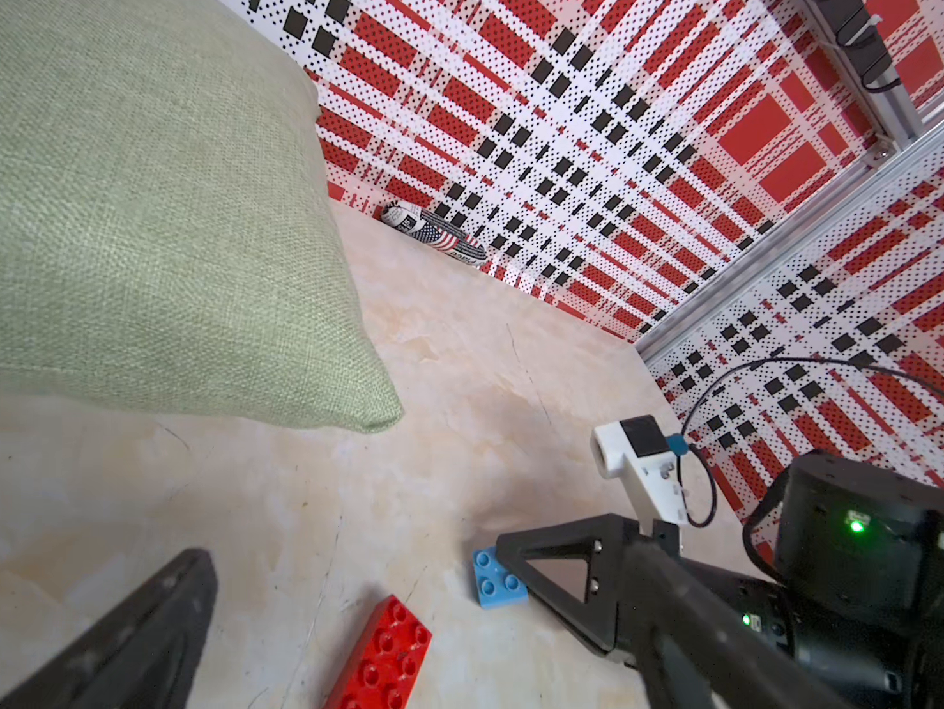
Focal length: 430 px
Q1. If the pillow located at (62, 179) were slid straight up to the top edge of the photo, would it still be in the right half?
Options: yes | no
A1. no

Q2. Suppose a half-photo thumbnail must exclude the part of the pillow located at (62, 179). Which half, right or left, should it show?
Options: right | left
A2. right

